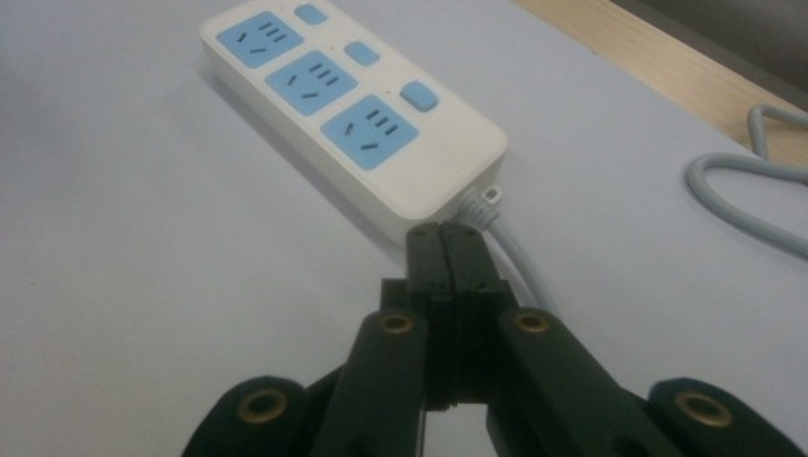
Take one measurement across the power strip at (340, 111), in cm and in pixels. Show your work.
Actual span ≈ 7.5 cm
Endpoints: (302, 156), (394, 50)
Span in the image = √((394 - 302)² + (156 - 50)²) = 140 px
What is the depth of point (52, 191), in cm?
19.8
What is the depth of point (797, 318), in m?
0.196
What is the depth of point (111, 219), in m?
0.194
